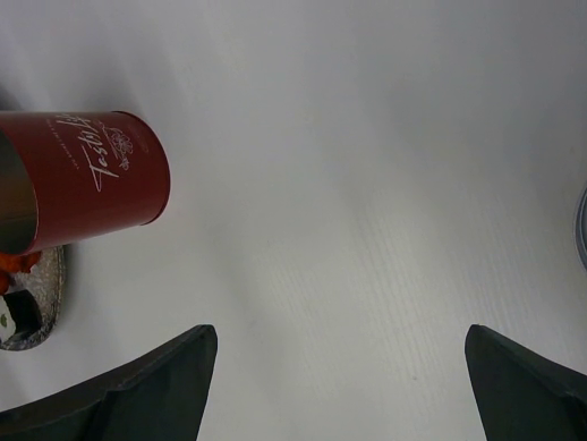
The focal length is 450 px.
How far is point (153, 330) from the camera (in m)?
0.385
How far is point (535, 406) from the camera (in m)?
0.097
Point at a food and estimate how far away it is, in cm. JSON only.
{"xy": [16, 312], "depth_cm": 41.9}
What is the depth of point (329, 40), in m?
0.246
